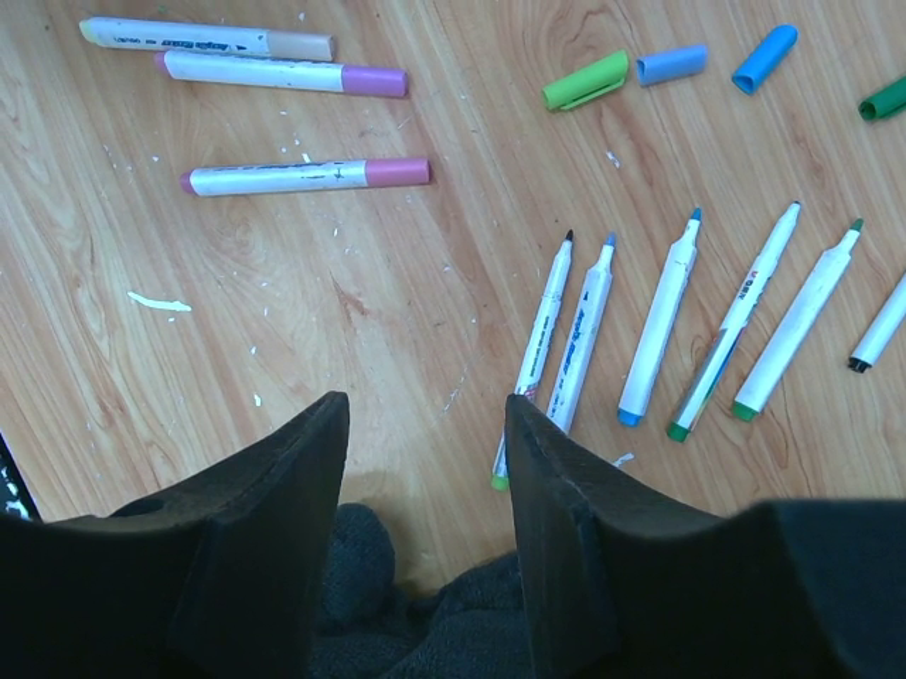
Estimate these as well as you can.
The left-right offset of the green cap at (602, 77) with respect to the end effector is 79mm right.
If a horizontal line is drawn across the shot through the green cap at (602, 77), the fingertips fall below it.
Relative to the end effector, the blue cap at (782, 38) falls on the right.
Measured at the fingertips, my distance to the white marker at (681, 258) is 176mm.
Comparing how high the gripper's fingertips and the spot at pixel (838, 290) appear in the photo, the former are lower.
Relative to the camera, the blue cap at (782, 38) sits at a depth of 255mm.
